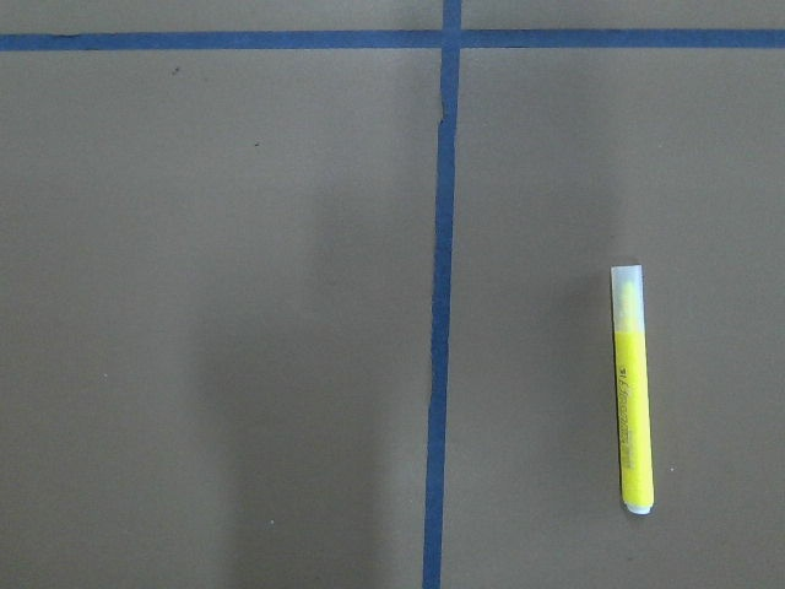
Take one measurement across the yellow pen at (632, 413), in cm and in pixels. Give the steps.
Physical size ~ 13.3 cm
Opposite edges: (625, 267), (638, 513)
Size in the image = sqrt((638 - 625)**2 + (513 - 267)**2) = 246 px
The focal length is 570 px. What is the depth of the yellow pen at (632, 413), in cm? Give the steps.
Distance = focal length * physical size / size in the image = 570 * 13.3 / 246 = 30.8 cm
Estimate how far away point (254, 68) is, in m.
0.328
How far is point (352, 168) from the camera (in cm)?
32.5
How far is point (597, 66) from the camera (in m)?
0.313
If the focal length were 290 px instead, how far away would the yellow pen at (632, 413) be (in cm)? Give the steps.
Distance = focal length * physical size / size in the image = 290 * 13.3 / 246 = 15.7 cm
